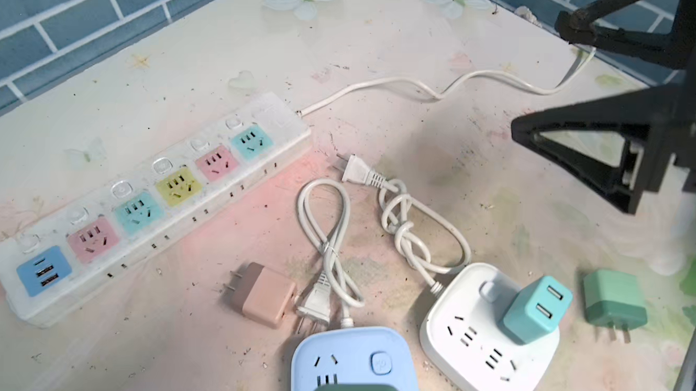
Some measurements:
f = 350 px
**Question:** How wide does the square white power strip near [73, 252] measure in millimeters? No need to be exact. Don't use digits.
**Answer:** eighty millimetres

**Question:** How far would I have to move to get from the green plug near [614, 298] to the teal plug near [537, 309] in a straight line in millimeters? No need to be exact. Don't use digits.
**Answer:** one hundred twenty-one millimetres

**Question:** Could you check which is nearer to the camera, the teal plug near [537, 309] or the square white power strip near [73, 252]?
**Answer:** the teal plug

